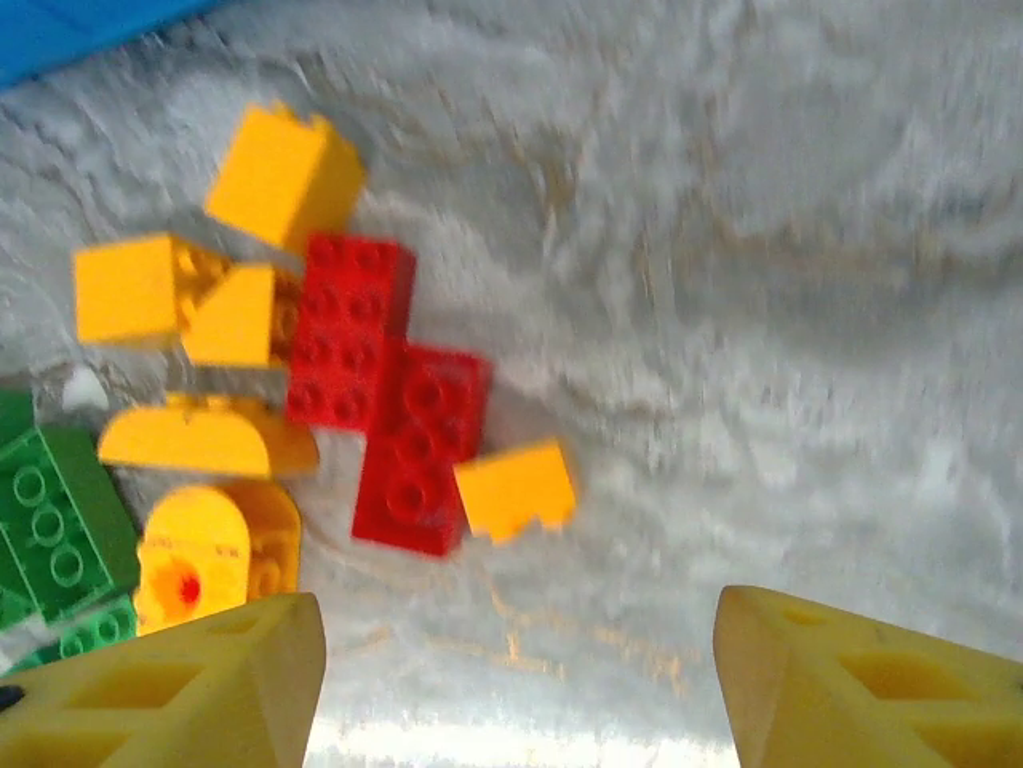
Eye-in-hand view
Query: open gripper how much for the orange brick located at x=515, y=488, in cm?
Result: About 2.2 cm, judging by the image.
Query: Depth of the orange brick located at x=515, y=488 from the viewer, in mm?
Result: It's 178 mm away.
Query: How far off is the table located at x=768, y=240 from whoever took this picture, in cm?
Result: The depth is 19.7 cm.
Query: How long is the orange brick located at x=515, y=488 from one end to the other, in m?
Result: Looks like 0.032 m.
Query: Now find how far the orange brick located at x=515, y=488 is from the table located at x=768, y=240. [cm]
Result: The distance is about 11.2 cm.
